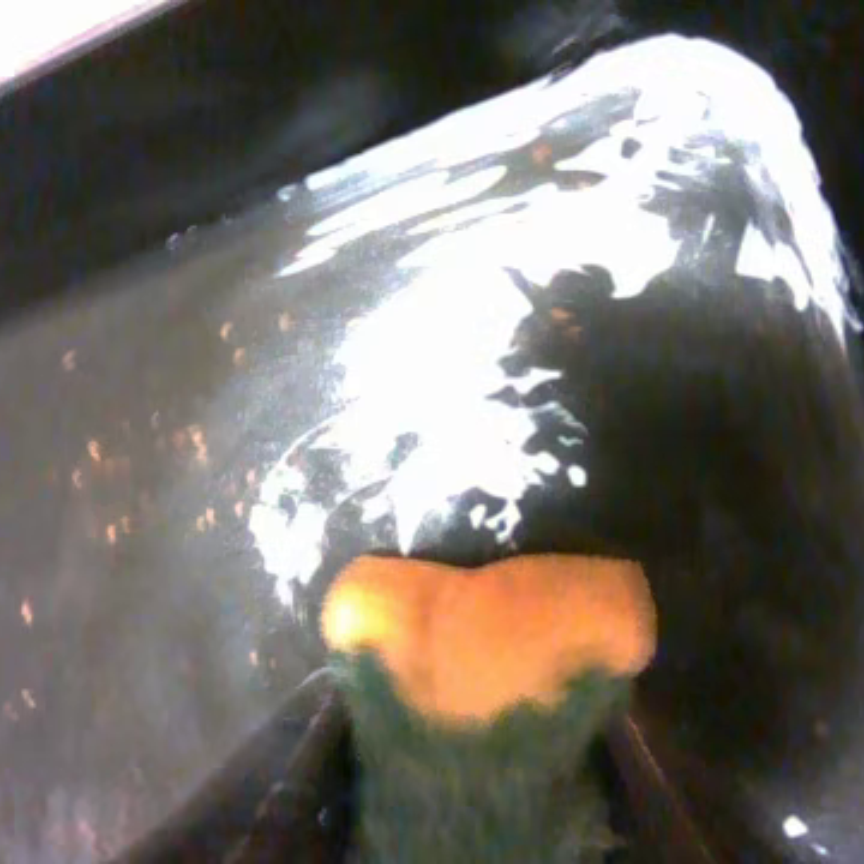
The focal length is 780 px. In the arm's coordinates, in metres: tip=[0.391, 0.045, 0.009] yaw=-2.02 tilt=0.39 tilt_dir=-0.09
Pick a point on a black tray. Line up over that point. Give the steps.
Black tray: pixel (130, 145)
Spot straight below the gripper: (466, 714)
Offset right in the image ≈ -0.041 m
Offset up in the image ≈ 0.070 m
Image right, in the arm's axes = (cos(yaw), sin(yaw)) = (cos(-2.02), sin(-2.02)) = (-0.434, -0.901)
Image up, in the arm's axes = (-sin(yaw), cos(yaw)) = (0.901, -0.434)
Move = offset right * image right + offset up * image up = -0.041 * (-0.434, -0.901) + 0.070 * (0.901, -0.434) = (0.081, 0.007) m
Goal = tip + move = (0.391, 0.045) + (0.081, 0.007) = (0.472, 0.052) m
Distance to move = sqrt(0.081^2 + 0.007^2) = 0.081 m
Lined up already (within 0.02 m)? 0.081 >= 0.02, so no
